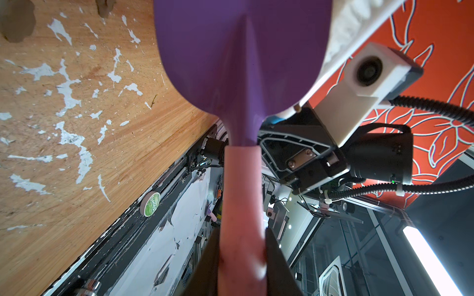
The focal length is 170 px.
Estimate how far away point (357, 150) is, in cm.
23.2
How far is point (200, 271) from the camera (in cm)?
6.6
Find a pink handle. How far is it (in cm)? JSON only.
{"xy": [242, 263], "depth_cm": 6.8}
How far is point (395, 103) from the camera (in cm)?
16.3
